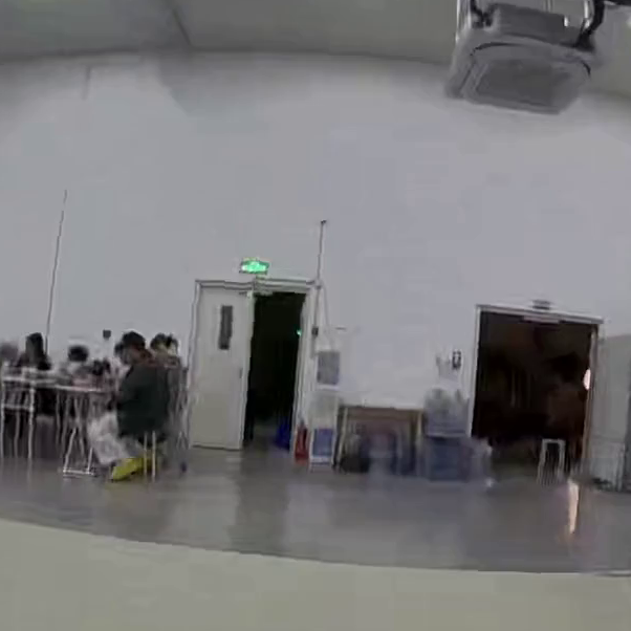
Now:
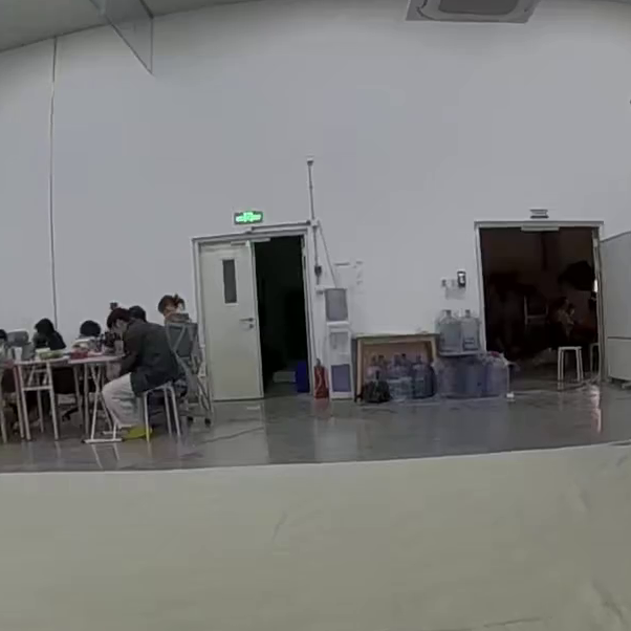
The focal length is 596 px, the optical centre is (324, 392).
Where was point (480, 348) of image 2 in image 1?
[465, 432]
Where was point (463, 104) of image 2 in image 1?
[483, 186]
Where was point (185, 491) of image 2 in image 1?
[159, 572]
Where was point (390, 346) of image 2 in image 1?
[376, 417]
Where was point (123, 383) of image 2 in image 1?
[108, 420]
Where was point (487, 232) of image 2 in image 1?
[489, 316]
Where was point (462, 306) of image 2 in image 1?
[453, 387]
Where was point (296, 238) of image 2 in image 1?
[298, 296]
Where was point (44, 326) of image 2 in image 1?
[33, 341]
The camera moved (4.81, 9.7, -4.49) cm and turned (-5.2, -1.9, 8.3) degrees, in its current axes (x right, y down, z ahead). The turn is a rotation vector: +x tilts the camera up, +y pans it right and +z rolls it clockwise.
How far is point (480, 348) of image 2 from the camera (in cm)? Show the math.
Same point in image 1: (465, 432)
Lens distortion: small
Without the rotation = (465, 432) rotated by (5.2, 1.9, -8.3) degrees = (486, 356)
Disparity in y = 356 - 348 = 8 px, too small to triangulate
Depth by eye ≈ 682.1 cm
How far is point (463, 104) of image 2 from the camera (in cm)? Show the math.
Same point in image 1: (483, 186)
Lens distortion: too large to triangulate
Depth by eye ≈ 687.8 cm
